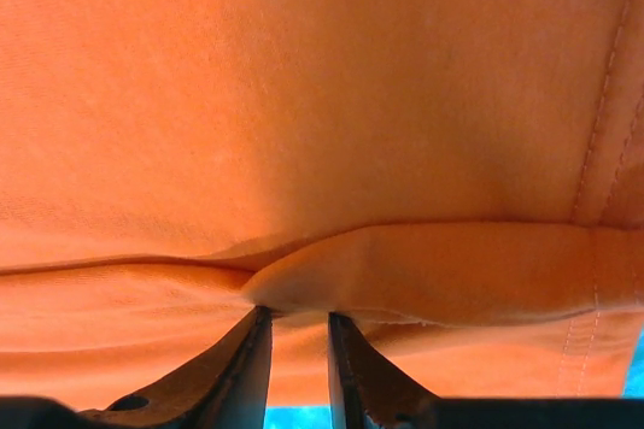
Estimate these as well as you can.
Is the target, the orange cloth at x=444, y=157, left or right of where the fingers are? right
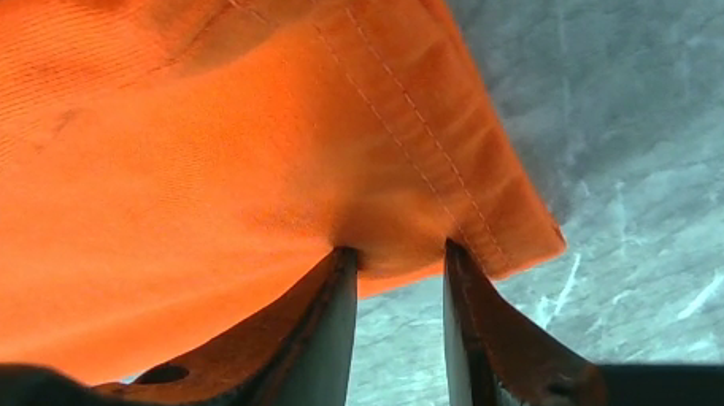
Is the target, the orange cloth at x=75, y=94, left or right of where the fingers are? left
